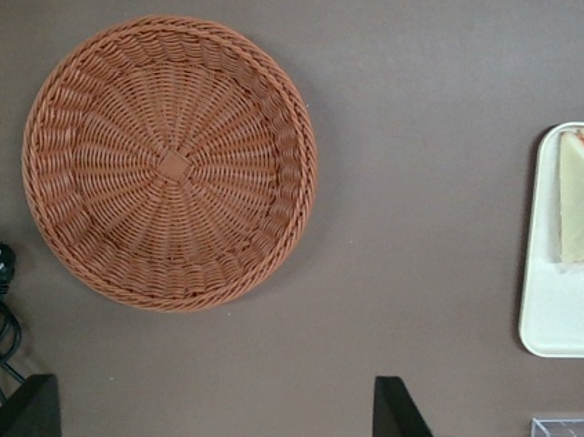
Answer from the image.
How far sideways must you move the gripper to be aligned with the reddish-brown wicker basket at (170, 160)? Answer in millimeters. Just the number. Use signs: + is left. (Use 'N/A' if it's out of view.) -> 81
